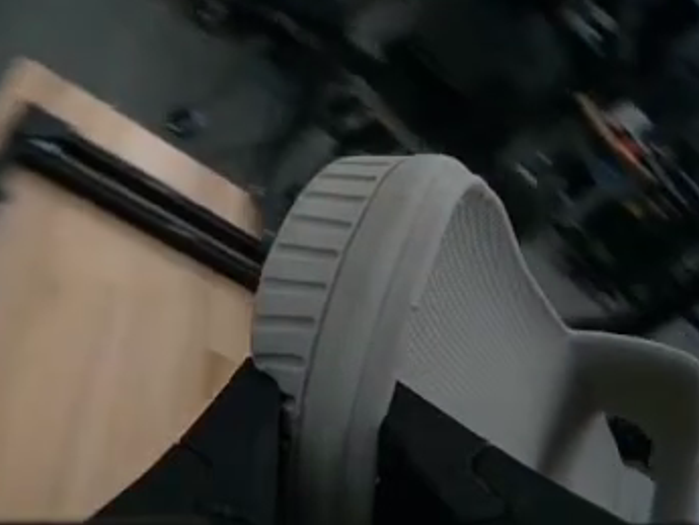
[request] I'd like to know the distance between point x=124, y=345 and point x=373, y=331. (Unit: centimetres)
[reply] About 52.5 centimetres apart.
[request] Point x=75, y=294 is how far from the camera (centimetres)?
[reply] 56.4 centimetres.
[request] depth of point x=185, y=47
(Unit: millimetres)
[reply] Maybe 3123 millimetres.
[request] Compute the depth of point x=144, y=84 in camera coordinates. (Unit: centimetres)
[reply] Its depth is about 264.5 centimetres.
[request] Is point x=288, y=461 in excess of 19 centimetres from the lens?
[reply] No.
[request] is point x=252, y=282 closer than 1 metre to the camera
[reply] Yes.
